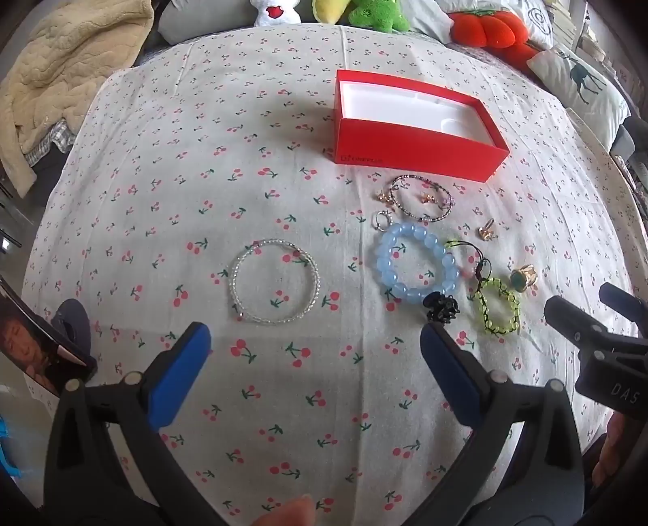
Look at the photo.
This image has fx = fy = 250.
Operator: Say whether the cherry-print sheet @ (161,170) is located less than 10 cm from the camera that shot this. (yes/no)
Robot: No
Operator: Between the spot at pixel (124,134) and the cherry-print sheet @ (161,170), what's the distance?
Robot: Around 18.0 cm
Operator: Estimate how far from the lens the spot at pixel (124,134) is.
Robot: Around 27.8 cm
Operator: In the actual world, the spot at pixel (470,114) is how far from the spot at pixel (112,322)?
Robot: Around 42.4 cm
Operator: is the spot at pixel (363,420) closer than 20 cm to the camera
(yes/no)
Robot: Yes
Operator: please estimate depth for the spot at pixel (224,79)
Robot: Around 29.9 cm
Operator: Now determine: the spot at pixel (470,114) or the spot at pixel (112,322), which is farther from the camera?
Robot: The spot at pixel (470,114)
